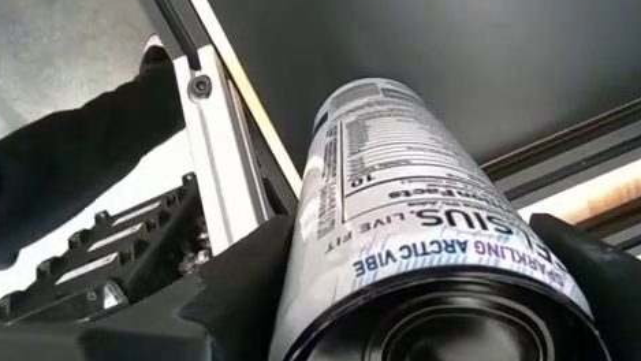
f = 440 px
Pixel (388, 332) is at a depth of 0.069 metres.
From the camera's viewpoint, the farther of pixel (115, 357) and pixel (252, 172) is pixel (252, 172).
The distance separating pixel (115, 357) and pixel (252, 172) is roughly 0.141 metres.
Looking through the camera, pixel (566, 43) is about 0.185 metres away.
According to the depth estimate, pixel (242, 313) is 0.075 metres from the camera.
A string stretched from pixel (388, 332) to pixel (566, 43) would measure 0.175 metres.
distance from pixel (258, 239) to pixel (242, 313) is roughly 0.019 metres
